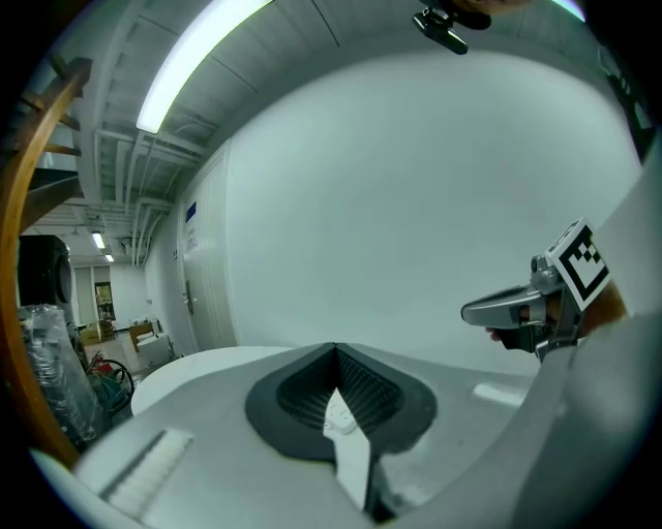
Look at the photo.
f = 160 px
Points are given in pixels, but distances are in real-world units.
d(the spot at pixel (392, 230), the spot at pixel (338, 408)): 48.5 cm
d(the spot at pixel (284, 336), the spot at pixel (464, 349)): 70.1 cm
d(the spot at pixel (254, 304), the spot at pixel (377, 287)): 59.7 cm
